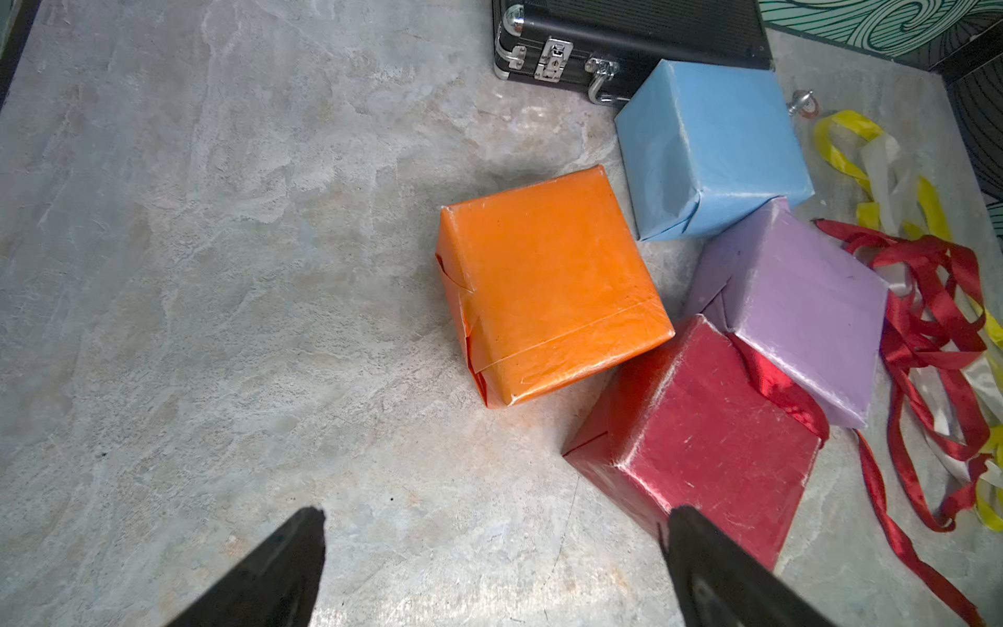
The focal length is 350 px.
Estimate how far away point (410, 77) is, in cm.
34.5
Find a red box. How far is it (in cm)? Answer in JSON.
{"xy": [680, 438], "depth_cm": 23.8}
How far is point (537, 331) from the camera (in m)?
0.228
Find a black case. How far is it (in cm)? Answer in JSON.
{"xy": [618, 35], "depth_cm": 32.7}
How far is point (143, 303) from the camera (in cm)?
25.2
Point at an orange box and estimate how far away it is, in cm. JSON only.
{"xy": [555, 303], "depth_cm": 23.5}
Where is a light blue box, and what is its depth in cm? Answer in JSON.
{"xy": [708, 142], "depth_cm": 30.1}
